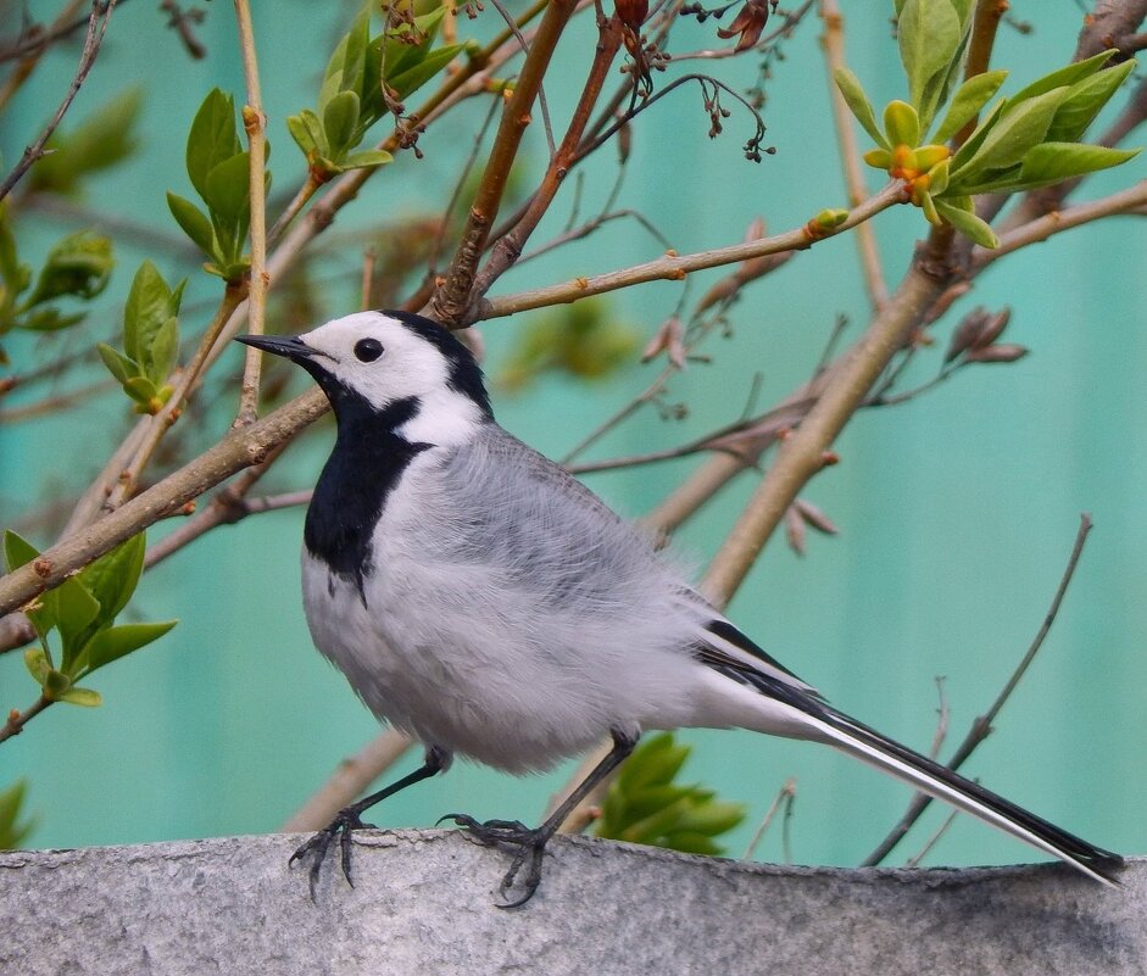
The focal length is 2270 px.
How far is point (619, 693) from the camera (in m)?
0.45
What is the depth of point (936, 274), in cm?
49.0
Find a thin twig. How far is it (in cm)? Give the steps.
Position in the image: (679, 263)
Edge pixels: (474, 318), (902, 201)
Apparent size = √((902 − 474)² + (318 − 201)²) = 444 px
Real size ≈ 7.6 cm
Depth = focal length × real size ÷ apparent size = 2270 × 7.6 ÷ 444 = 38.9 cm
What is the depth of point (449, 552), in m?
0.44
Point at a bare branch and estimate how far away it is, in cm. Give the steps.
Position in the image: (995, 707)
Edge pixels: (870, 865), (1090, 517)
Apparent size = √((1090 − 870)² + (865 − 517)²) = 412 px
Real size ≈ 8.4 cm
Depth = focal length × real size ÷ apparent size = 2270 × 8.4 ÷ 412 = 46.3 cm
